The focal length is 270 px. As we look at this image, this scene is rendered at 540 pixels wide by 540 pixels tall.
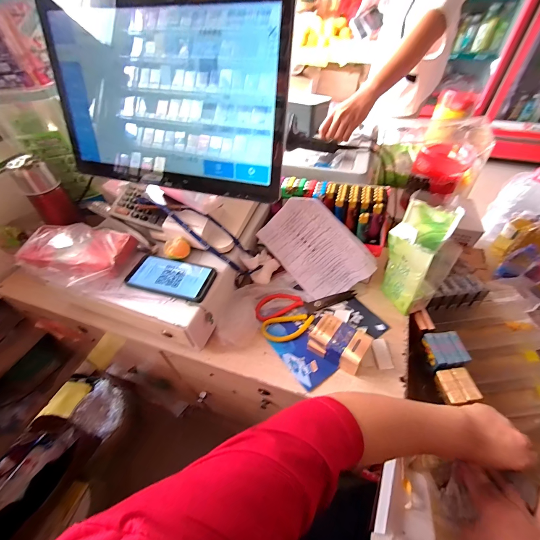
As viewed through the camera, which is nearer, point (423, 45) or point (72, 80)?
point (72, 80)

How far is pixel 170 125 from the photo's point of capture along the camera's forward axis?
49.42 inches

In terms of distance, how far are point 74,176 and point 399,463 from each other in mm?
815

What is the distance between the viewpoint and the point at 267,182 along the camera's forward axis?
38.4cm

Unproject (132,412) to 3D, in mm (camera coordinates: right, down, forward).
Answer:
(-551, 571, 1095)

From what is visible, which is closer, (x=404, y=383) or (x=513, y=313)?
(x=404, y=383)

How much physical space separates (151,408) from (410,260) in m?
1.119

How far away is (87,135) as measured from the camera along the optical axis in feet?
1.521

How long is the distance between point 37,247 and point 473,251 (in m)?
1.080

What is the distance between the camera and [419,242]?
51.8 cm

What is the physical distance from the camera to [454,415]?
35.5 cm

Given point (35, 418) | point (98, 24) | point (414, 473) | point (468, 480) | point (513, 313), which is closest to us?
point (468, 480)

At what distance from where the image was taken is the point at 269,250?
0.565 m

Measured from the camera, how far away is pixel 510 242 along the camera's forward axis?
149.3cm

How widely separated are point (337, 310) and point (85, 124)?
0.546m

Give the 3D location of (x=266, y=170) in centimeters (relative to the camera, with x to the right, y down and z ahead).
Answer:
(-0.4, -13.9, 38.0)

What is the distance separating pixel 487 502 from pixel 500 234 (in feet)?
5.380

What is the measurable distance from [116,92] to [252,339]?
1494mm

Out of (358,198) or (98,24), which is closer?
(358,198)

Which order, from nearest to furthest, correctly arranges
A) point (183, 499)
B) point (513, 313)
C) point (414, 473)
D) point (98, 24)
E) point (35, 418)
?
point (183, 499) → point (414, 473) → point (513, 313) → point (35, 418) → point (98, 24)

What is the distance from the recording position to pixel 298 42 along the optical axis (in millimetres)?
2138

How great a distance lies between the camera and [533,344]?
0.554 m

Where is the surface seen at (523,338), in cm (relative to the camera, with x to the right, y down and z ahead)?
(51.6, 13.9, 55.7)
